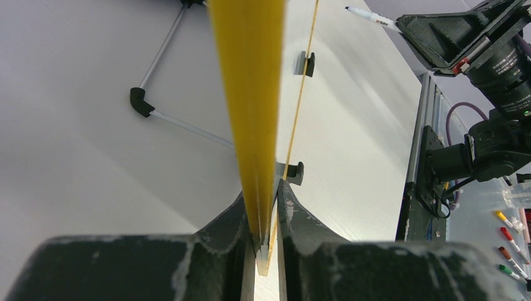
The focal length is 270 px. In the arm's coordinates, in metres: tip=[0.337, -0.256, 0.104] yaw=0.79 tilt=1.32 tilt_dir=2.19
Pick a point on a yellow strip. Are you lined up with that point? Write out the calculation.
Yellow strip: at (248, 20)
Going straight down, the gripper lands at: (201, 210)
Error right in the picture ≈ -0.066 m, ignoring height (the point only appears right of the landing spot because of the viewpoint)
Error up in the picture ≈ -0.005 m, ignoring height (the point only appears above the landing spot because of the viewpoint)
Picture right, in the arm's axes = (cos(yaw), sin(yaw)) = (cos(0.79), sin(0.79)) = (0.704, 0.710)
Picture up, in the arm's axes = (-sin(yaw), cos(yaw)) = (-0.710, 0.704)
Move = error right · picture right + error up · picture up = -0.066 · (0.704, 0.710) + (-0.005) · (-0.710, 0.704) = (-0.043, -0.050) m
Goal = tip + move = (0.337, -0.256) + (-0.043, -0.050) = (0.294, -0.306) m
Length of the move = √((-0.043)² + (-0.050)²) = 0.066 m
Lined up (within 0.02 m)? 0.066 ≥ 0.02, so no
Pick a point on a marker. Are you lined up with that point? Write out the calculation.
Marker: at (382, 22)
Going straight down, the gripper lands at: (201, 210)
Error right in the picture ≈ 0.177 m
Error up in the picture ≈ 0.233 m
Picture right, in the arm's axes = (cos(yaw), sin(yaw)) = (cos(0.79), sin(0.79)) = (0.704, 0.710)
Picture up, in the arm's axes = (-sin(yaw), cos(yaw)) = (-0.710, 0.704)
Move = error right · picture right + error up · picture up = 0.177 · (0.704, 0.710) + 0.233 · (-0.710, 0.704) = (-0.041, 0.290) m
Goal = tip + move = (0.337, -0.256) + (-0.041, 0.290) = (0.296, 0.034) m
Length of the move = √((-0.041)² + 0.290²) = 0.293 m
Lined up (within 0.02 m)? 0.293 ≥ 0.02, so no
